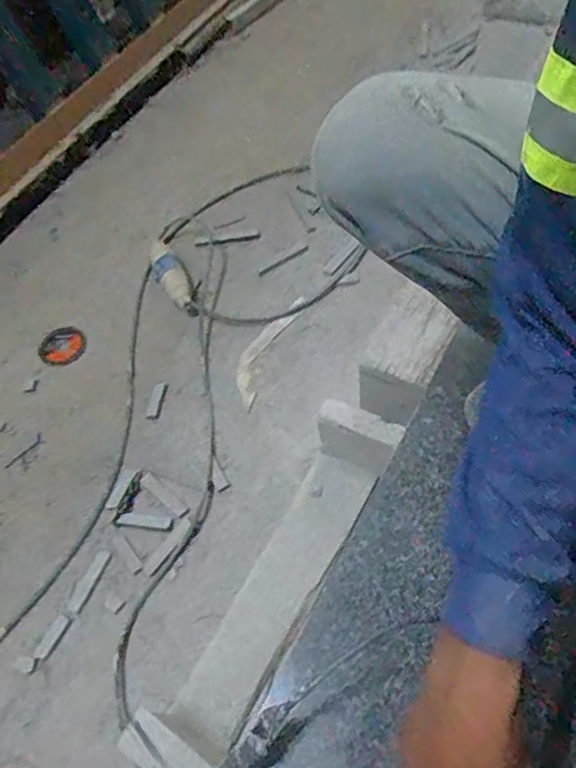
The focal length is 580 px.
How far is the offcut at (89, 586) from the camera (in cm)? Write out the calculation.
Edges: (107, 551), (68, 614)
Real span ≈ 9.9 cm
Span in pixels = √((107 - 68)² + (614 - 551)²) = 74 px
Depth = focal length · real span / span in pixels = 580 · 9.9 / 74 = 77.6 cm
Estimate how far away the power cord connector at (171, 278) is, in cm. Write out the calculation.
Edges: (150, 250), (198, 313)
Real span ≈ 14.2 cm
Span in pixels = √((198 - 150)² + (313 - 250)²) = 79 px
Depth = focal length · real span / span in pixels = 580 · 14.2 / 79 = 104.3 cm
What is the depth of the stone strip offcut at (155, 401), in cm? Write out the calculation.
Edges: (162, 382), (151, 419)
Real span ≈ 6.1 cm
Span in pixels = √((162 - 151)² + (419 - 382)²) = 39 px
Depth = focal length · real span / span in pixels = 580 · 6.1 / 39 = 90.7 cm
